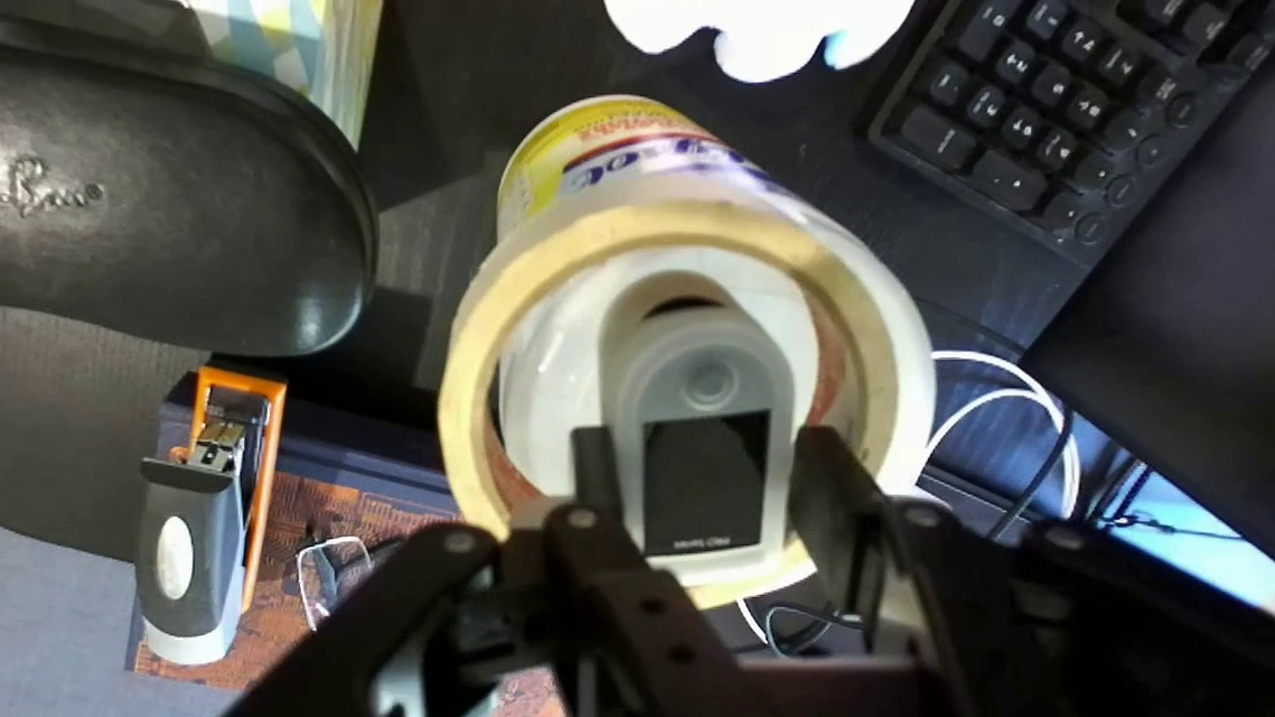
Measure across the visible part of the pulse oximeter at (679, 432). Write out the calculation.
True span ≈ 3.7 cm
Endpoints: (613, 446), (796, 409)
Span in pixels = √((796 - 613)² + (446 - 409)²) = 187 px
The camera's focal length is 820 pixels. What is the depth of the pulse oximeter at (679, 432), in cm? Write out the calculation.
Distance from the camera = focal length · true span / span in pixels = 820 · 3.7 / 187 = 16.2 cm
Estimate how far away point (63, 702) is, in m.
0.875
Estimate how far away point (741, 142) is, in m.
0.375
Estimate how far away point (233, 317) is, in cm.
22.3
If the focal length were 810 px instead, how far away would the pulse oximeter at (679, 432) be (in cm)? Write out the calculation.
Distance from the camera = focal length · true span / span in pixels = 810 · 3.7 / 187 = 16.0 cm
